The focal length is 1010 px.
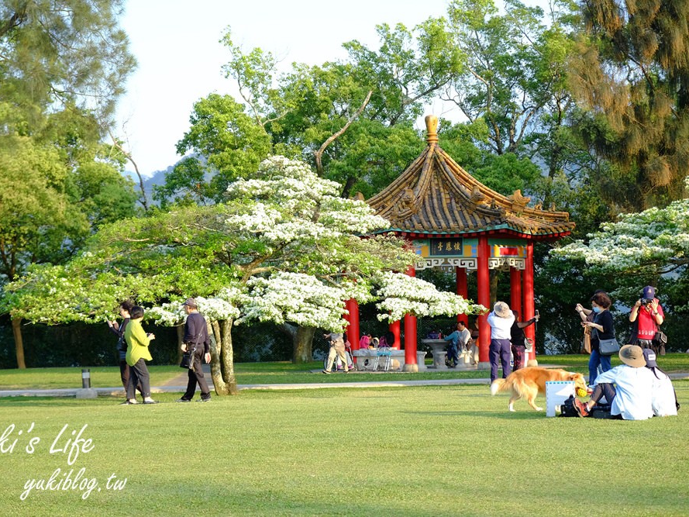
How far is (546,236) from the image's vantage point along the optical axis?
30398 millimetres

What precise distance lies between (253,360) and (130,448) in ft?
106

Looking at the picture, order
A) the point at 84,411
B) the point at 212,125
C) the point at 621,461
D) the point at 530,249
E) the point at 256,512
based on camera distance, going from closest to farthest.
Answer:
the point at 256,512 < the point at 621,461 < the point at 84,411 < the point at 530,249 < the point at 212,125

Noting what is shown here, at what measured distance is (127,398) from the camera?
56.0 ft

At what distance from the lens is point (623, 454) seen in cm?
919

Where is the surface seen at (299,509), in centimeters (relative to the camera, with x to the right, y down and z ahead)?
(-31, 175, 704)

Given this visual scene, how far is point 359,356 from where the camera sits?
3021 centimetres

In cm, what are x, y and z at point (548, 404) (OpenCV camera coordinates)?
(256, 183, 1272)

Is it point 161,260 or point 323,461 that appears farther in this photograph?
point 161,260

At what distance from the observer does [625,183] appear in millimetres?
32102

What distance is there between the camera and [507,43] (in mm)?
51345

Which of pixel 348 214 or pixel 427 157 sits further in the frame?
pixel 427 157

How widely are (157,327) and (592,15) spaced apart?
71.8 feet

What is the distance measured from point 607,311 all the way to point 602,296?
0.74ft

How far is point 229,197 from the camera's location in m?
25.6

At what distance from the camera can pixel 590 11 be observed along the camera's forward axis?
29833mm

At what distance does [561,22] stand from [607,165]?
12.4m

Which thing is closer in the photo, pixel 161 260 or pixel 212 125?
pixel 161 260

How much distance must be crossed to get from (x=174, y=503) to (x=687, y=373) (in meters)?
19.1

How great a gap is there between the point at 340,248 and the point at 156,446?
10.4 meters

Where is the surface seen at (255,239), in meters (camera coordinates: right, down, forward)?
(-1.75, -0.37, 19.79)

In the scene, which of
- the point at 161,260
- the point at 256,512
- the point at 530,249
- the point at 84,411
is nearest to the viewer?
the point at 256,512

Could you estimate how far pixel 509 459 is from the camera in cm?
908
